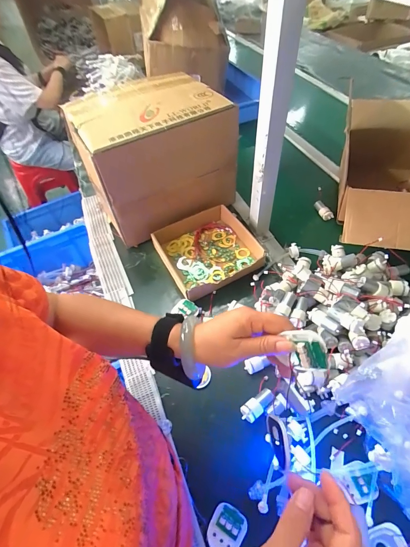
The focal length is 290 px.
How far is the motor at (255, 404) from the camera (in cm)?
52.2
